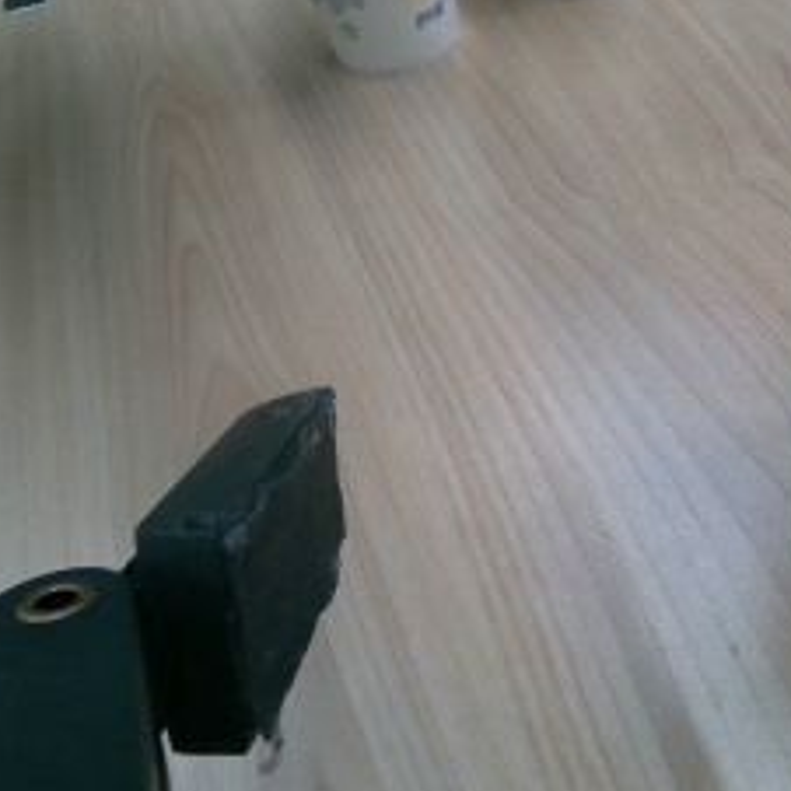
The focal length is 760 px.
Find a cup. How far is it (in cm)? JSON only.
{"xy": [386, 15], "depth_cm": 29.4}
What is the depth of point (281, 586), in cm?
8.0
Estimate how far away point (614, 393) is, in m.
0.21
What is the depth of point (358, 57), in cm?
30.6
